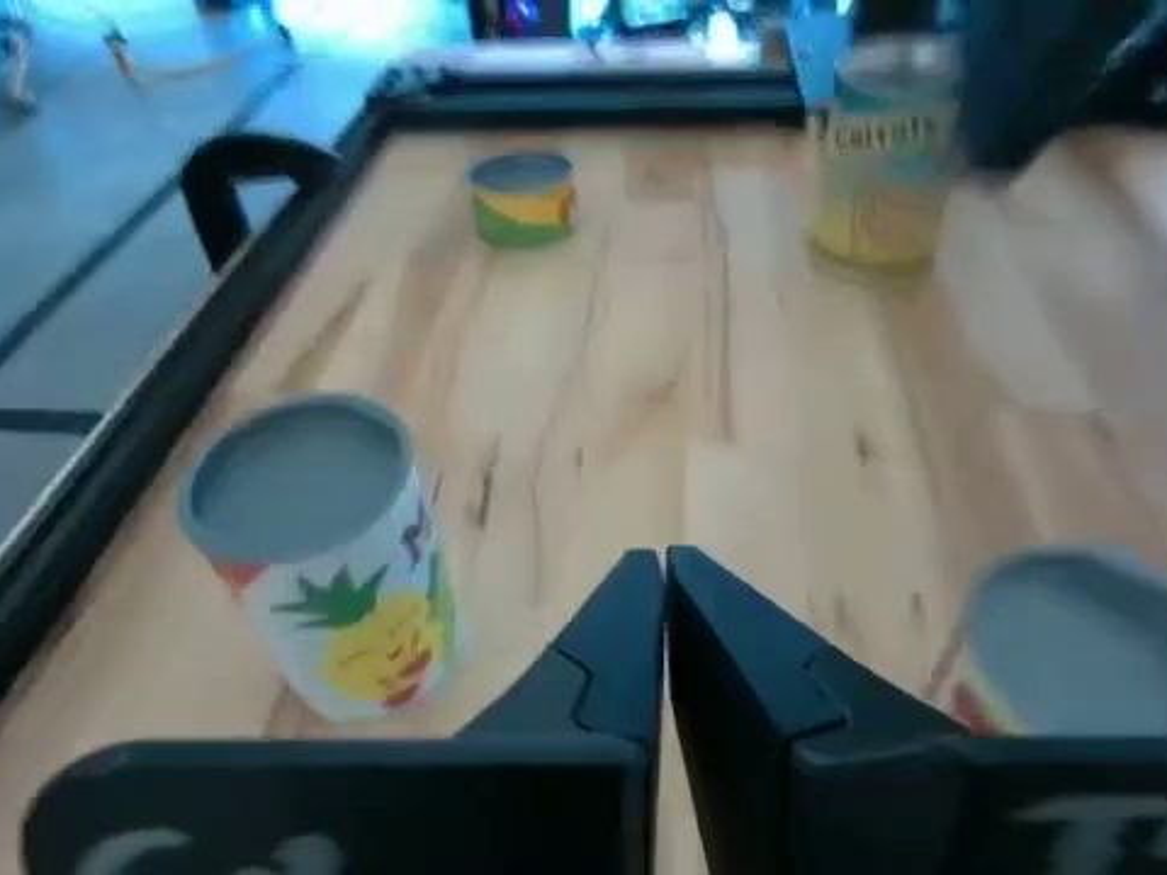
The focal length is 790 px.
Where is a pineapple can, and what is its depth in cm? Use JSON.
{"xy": [302, 509], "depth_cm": 21.5}
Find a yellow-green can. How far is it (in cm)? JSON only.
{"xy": [881, 132], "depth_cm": 36.2}
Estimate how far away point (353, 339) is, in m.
0.400
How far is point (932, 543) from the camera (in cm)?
29.0
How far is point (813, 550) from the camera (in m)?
0.290
